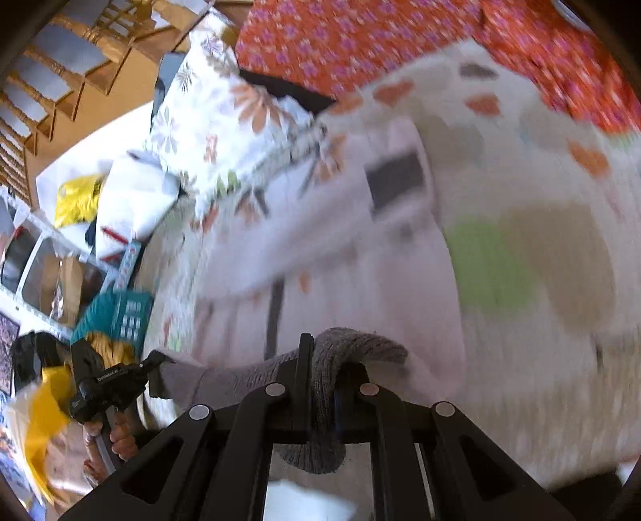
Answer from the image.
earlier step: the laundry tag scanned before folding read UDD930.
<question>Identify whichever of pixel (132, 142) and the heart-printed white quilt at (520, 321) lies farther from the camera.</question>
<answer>Pixel (132, 142).</answer>
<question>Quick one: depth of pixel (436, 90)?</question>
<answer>28.6 centimetres.</answer>
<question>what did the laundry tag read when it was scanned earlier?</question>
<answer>the laundry tag read UDD930.</answer>
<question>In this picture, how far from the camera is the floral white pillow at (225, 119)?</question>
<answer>47.1 centimetres.</answer>
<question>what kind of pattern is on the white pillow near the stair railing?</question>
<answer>floral</answer>
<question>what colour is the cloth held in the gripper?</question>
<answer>the cloth in the gripper is grey.</answer>
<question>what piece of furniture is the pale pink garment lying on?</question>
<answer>bed</answer>
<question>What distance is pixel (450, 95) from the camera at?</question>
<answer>26.5 centimetres.</answer>
